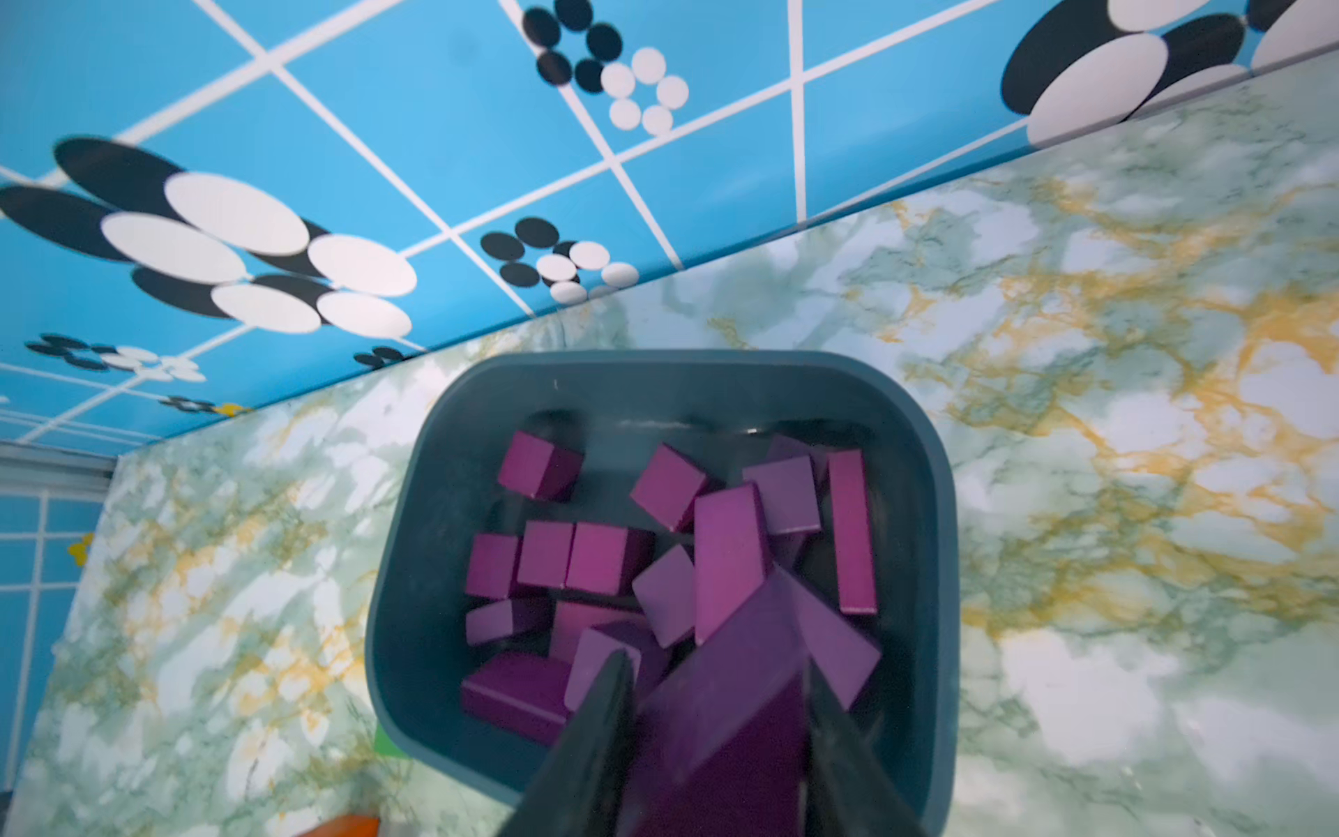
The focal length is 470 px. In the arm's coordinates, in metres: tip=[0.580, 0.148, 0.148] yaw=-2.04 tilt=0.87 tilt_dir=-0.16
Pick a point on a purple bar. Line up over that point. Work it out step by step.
Purple bar: at (844, 463)
Spot straight below the gripper: (698, 675)
Gap right in the image ~ 0.029 m
Gap up in the image ~ 0.063 m
Image right, in the arm's axes = (cos(yaw), sin(yaw)) = (cos(-2.04), sin(-2.04)) = (-0.452, -0.892)
Image up, in the arm's axes = (-sin(yaw), cos(yaw)) = (0.892, -0.452)
Move = gap right * image right + gap up * image up = 0.029 * (-0.452, -0.892) + 0.063 * (0.892, -0.452) = (0.043, -0.054) m
Target = tip + move = (0.580, 0.148) + (0.043, -0.054) = (0.623, 0.094) m
Distance to move = sqrt(0.043**2 + (-0.054)**2) = 0.069 m
Lined up before the move (within 0.02 m)? 0.069 >= 0.02, so no
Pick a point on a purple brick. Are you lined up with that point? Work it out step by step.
Purple brick: at (671, 480)
Spot straight below the gripper: (698, 675)
Gap right in the image ~ -0.048 m
Gap up in the image ~ 0.061 m
Image right, in the arm's axes = (cos(yaw), sin(yaw)) = (cos(-2.04), sin(-2.04)) = (-0.452, -0.892)
Image up, in the arm's axes = (-sin(yaw), cos(yaw)) = (0.892, -0.452)
Move = gap right * image right + gap up * image up = -0.048 * (-0.452, -0.892) + 0.061 * (0.892, -0.452) = (0.076, 0.015) m
Target = tip + move = (0.580, 0.148) + (0.076, 0.015) = (0.656, 0.163) m
Distance to move = sqrt(0.076**2 + 0.015**2) = 0.077 m
Lined up (within 0.02 m)? 0.077 >= 0.02, so no
